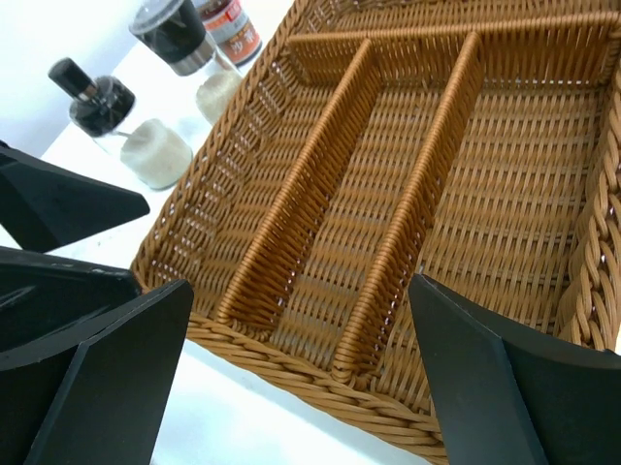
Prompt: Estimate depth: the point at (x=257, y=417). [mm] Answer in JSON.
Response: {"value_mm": 259}

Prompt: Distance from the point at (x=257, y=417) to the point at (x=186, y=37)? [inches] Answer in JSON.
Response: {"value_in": 13}

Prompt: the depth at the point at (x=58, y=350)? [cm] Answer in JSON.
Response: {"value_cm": 8}

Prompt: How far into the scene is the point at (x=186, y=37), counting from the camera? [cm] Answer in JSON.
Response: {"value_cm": 33}

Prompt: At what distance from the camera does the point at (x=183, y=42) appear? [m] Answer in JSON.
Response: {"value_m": 0.34}

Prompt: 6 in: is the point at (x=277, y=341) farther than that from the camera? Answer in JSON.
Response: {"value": true}

